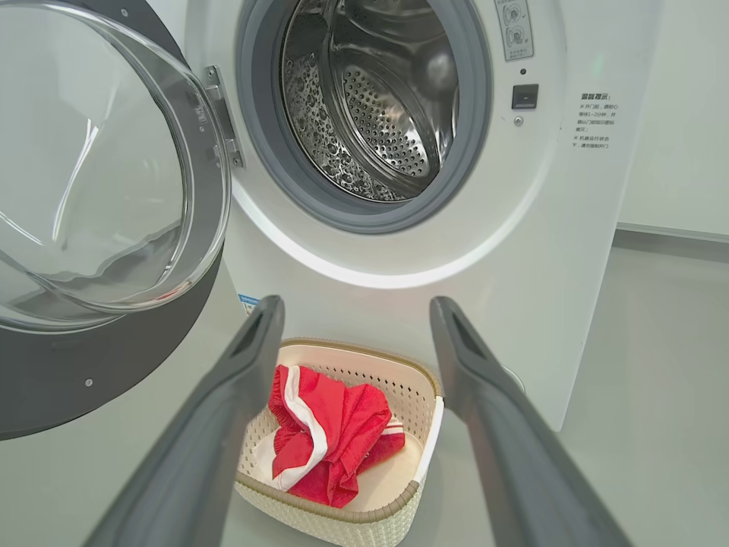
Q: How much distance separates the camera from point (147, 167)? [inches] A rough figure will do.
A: 12
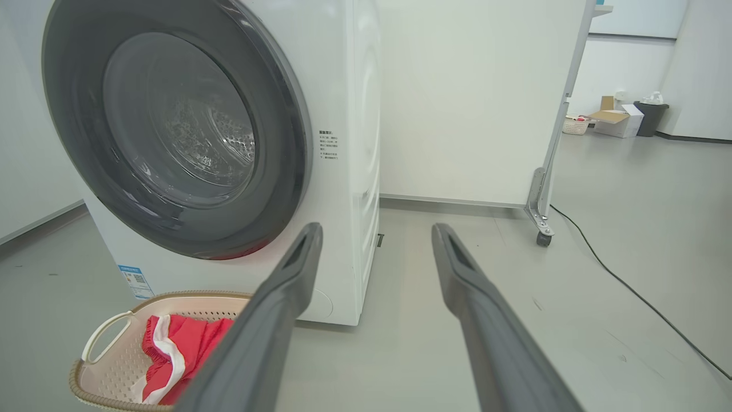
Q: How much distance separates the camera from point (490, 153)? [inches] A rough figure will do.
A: 35
